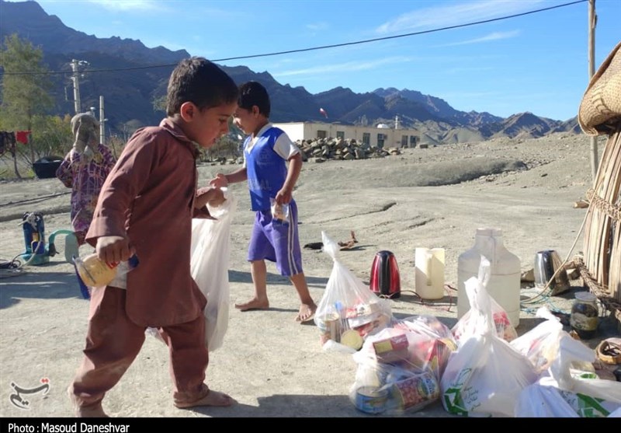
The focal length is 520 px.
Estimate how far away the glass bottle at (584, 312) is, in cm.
350.6
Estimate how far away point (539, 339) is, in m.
2.717
